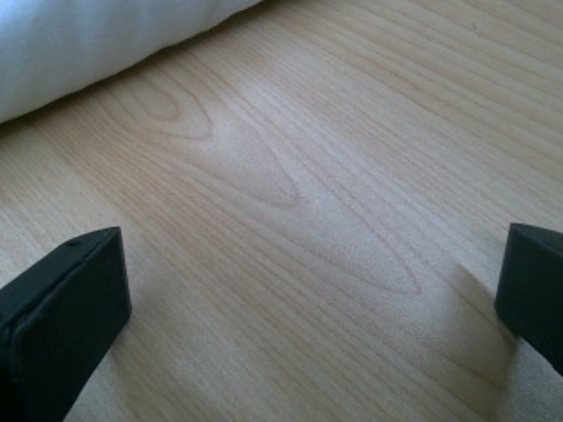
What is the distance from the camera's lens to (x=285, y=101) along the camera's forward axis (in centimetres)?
12.8

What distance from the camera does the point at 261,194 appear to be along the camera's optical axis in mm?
112

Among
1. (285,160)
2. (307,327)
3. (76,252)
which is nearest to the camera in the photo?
(76,252)

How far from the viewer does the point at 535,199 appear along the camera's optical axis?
113 millimetres

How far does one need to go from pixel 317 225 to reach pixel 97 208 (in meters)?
0.063

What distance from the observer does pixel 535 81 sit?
13.4 cm

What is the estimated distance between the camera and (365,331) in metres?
0.095

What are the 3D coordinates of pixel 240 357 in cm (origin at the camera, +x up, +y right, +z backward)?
(-3.6, -1.0, -9.2)

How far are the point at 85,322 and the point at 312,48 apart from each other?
0.117 m

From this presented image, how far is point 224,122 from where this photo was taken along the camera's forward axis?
0.123 meters

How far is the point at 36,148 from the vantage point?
11.8 centimetres

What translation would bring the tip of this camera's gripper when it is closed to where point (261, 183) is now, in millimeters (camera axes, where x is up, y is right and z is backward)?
(17, -13, -1)

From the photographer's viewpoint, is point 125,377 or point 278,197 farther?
point 278,197

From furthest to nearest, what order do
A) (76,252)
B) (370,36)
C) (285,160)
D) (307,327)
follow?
1. (370,36)
2. (285,160)
3. (307,327)
4. (76,252)

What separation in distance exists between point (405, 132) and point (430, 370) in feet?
0.232

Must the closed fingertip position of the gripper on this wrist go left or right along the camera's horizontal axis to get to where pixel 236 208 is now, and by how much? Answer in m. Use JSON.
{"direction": "left", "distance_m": 0.020}

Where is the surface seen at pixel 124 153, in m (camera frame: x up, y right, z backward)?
(0.018, -0.049, -0.117)

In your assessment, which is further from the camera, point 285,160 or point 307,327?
point 285,160

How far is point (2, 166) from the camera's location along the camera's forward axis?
115mm

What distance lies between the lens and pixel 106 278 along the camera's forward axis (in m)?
0.075

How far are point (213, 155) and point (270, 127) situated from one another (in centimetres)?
2.0

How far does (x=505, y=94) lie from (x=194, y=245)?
115 millimetres

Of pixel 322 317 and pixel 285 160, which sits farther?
pixel 285 160

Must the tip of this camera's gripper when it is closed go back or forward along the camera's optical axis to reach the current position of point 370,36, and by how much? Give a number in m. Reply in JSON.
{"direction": "forward", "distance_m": 0.030}

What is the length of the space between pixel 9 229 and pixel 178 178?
49 millimetres

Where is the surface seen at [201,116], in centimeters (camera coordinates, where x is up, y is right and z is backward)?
(3.1, -2.6, -12.4)

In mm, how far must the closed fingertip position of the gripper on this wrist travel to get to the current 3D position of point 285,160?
25
